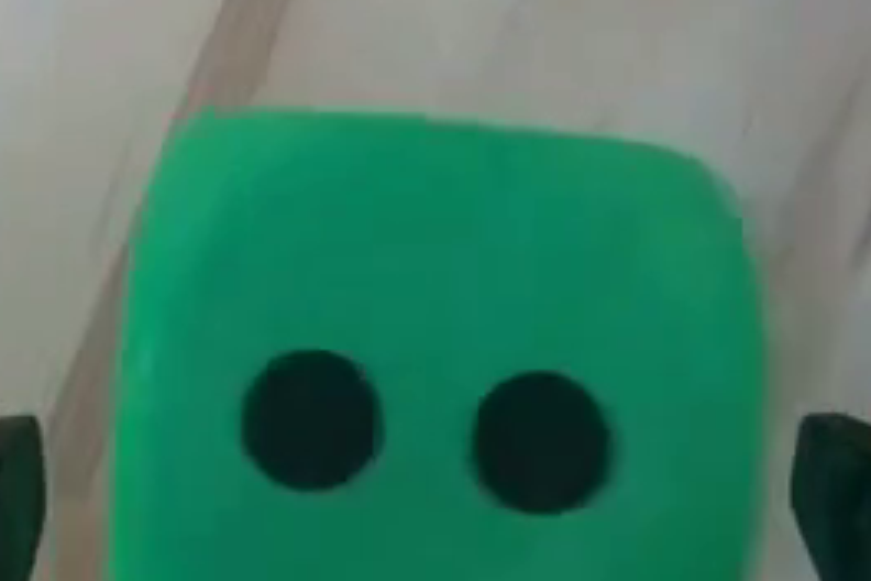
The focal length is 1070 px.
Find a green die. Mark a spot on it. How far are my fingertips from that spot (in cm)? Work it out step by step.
Where the fingertips would meet: at (428, 454), depth ≈ 11.0 cm
Green die: at (440, 384), depth ≈ 12.4 cm
Ahead = object depth - fingertip depth = 12.4 - 11.0 = 1.4 cm
Right of the fingertips ≈ 0.3 cm
Down from the fingertips ≈ -0.5 cm
Total distance = √(ahead² + right² + down²) = √(1.4² + 0.3² + (-0.5)²) = 1.5 cm
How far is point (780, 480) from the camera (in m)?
0.20
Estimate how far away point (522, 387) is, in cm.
12.4
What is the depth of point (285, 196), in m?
0.13
